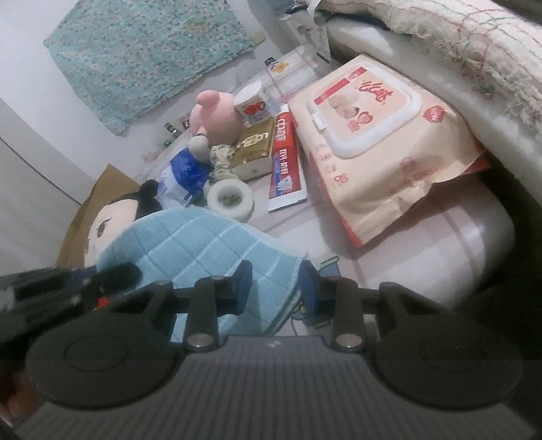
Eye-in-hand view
Of the spot at (348, 386) and the folded blanket seen at (457, 41), which sits deeper in the scene?
A) the spot at (348, 386)
B) the folded blanket seen at (457, 41)
B)
ok so the pink plush toy seen at (211, 115) and the spot at (234, 87), which one is further away from the camera in this shot
A) the pink plush toy seen at (211, 115)
B) the spot at (234, 87)
B)
closer one? the spot at (77, 105) / the gold packet seen at (254, 149)
A) the gold packet seen at (254, 149)
B) the spot at (77, 105)
A)
For this image, determine the depth of the small cup seen at (254, 101).
A) 8 inches
B) 12 inches
B)
Determine whether the spot at (259, 43) or the spot at (118, 304) is closer to the camera.
A) the spot at (259, 43)
B) the spot at (118, 304)
B)
Work out how far the spot at (160, 53) is from the camera's viewpoint.
A) 54 inches
B) 138 inches
C) 34 inches
D) 86 inches
A)
Range to the spot at (221, 35)?
A) 77 inches
B) 38 inches
C) 54 inches
D) 109 inches
C)
